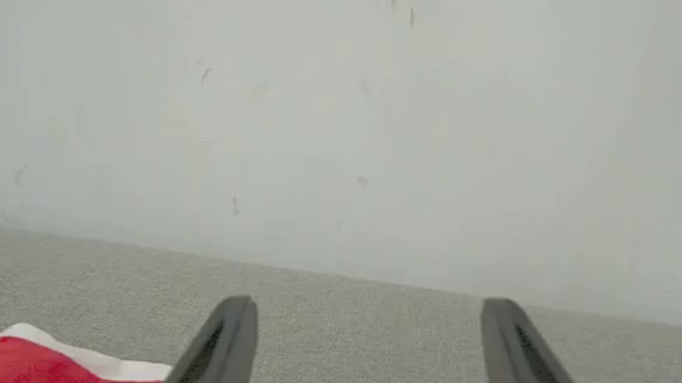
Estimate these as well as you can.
The camera sees the point at (x=502, y=243) at a depth of 55.7 centimetres.
The camera sees the point at (x=282, y=53) at a depth of 51.6 centimetres.
The camera sees the point at (x=134, y=317) at a depth of 36.3 centimetres.
The camera sees the point at (x=113, y=362) at a depth of 30.0 centimetres.
The camera sees the point at (x=267, y=163) at a depth of 56.2 centimetres.
The camera sees the point at (x=345, y=302) at a depth of 40.6 centimetres.
The distance between the camera and the point at (x=215, y=158) comes out to 56.9 centimetres.
